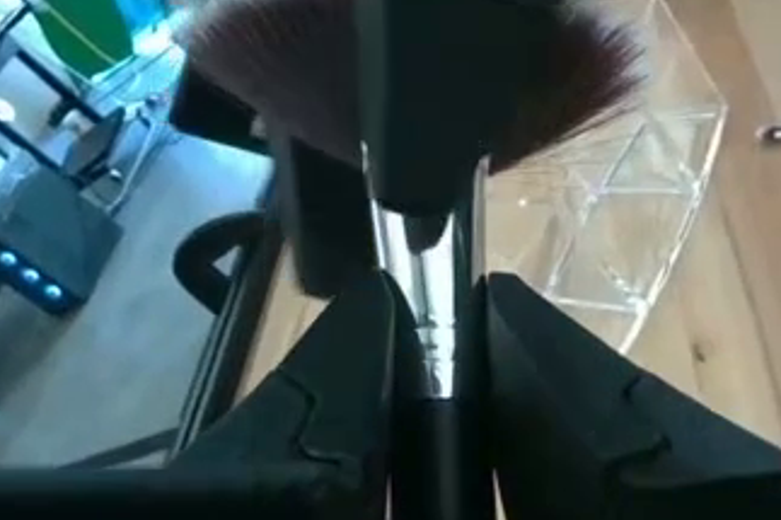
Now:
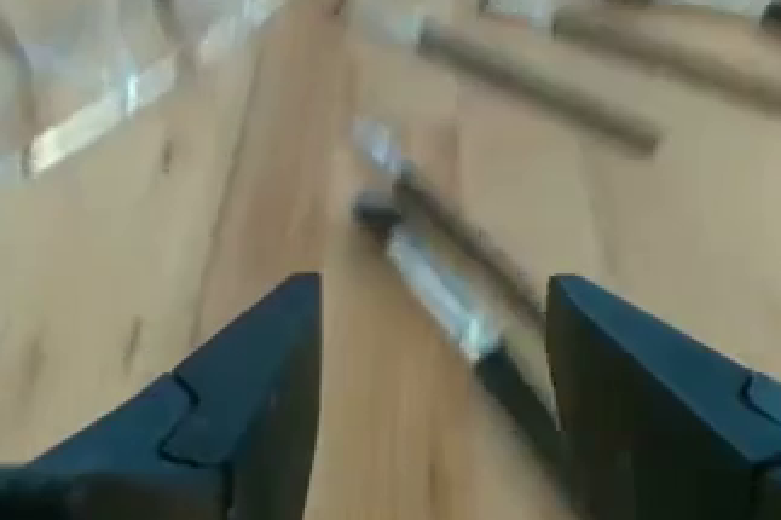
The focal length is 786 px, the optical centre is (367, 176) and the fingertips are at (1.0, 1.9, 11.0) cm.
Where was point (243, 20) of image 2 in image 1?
[696, 198]
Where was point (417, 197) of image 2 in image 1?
out of view
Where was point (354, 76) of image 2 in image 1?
out of view
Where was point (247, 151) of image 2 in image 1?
[768, 329]
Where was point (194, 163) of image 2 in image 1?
[725, 350]
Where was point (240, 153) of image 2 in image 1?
[763, 332]
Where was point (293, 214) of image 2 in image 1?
out of view
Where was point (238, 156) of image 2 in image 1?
[762, 335]
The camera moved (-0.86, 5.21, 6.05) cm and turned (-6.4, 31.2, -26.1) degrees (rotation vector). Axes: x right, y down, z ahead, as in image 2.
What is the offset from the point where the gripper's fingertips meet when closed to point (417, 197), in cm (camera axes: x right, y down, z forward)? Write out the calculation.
In image 1: out of view, so can't triangulate
Depth by eye ≈ 26.2 cm
Right of the camera = (x − centre x) × depth ÷ focal length = (417 − 367) × 26.2 ÷ 786 = 1.7 cm
Down from the camera = (y − centre y) × depth ÷ focal length = (197 − 176) × 26.2 ÷ 786 = 0.7 cm
From the fingertips = (right, down, depth) − fingertips = (1.7, 0.7, 26.2) − (1.0, 1.9, 11.0) = (0.7, -1.2, 15.2) cm
Between the fingers? no
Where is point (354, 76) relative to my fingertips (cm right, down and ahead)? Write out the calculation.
In image 1: out of view, so can't triangulate
Depth by eye ≈ 31.0 cm
Right of the camera = (x − centre x) × depth ÷ focal length = (354 − 367) × 31.0 ÷ 786 = -0.5 cm
Down from the camera = (y − centre y) × depth ÷ focal length = (76 − 176) × 31.0 ÷ 786 = -3.9 cm
From the fingertips = (right, down, depth) − fingertips = (-0.5, -3.9, 31.0) − (1.0, 1.9, 11.0) = (-1.5, -5.8, 20.0) cm
Between the fingers? no
